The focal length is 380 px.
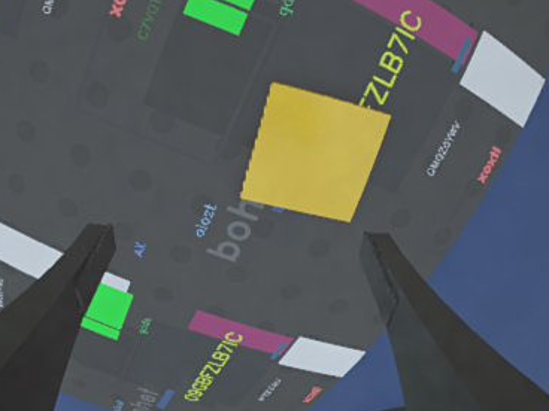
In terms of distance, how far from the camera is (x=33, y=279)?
0.210 metres

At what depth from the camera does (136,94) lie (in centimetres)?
16.2

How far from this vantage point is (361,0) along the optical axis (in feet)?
0.491

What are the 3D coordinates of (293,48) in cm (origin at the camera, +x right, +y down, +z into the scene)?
(0.9, -6.8, 15.8)

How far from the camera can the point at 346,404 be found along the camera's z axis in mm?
294

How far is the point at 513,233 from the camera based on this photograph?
0.222m

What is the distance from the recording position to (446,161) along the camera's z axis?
0.625ft

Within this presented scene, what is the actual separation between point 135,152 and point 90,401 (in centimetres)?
24.1

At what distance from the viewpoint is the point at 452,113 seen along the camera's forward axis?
0.584 feet

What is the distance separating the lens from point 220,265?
0.689 ft

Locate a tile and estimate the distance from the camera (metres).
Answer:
(312, 152), 0.177 metres

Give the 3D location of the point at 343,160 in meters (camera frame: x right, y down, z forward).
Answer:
(0.033, -0.021, 0.180)
